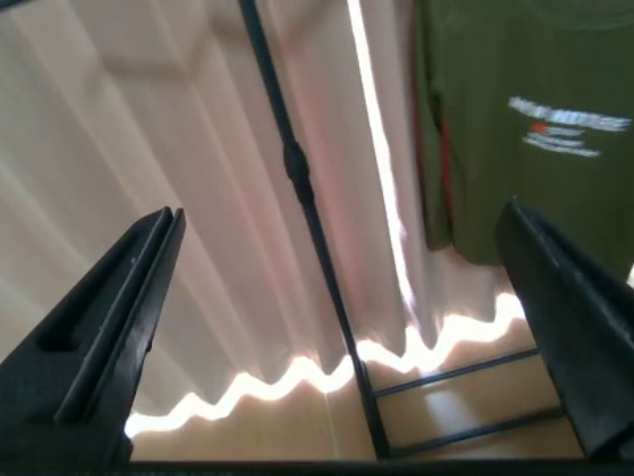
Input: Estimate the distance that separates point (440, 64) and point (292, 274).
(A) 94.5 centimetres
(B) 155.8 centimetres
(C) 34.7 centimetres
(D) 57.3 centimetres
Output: (D) 57.3 centimetres
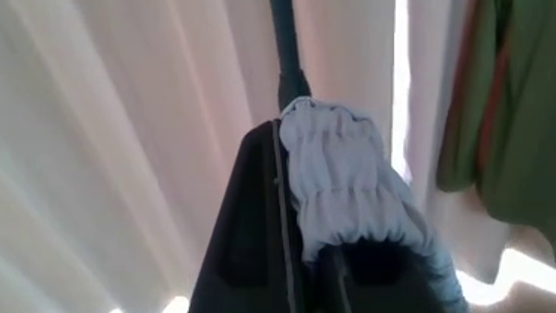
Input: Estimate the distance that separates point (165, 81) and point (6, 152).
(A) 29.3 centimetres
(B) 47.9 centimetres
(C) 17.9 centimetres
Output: (A) 29.3 centimetres
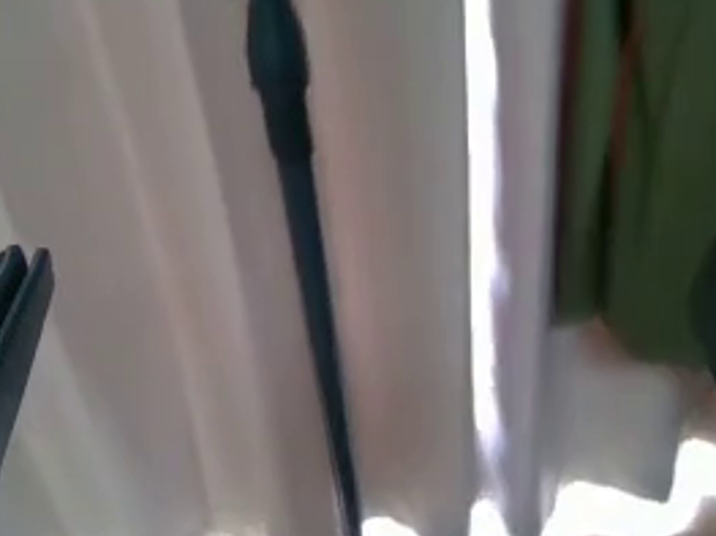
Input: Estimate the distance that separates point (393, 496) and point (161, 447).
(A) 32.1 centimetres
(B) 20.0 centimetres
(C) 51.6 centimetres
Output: (A) 32.1 centimetres
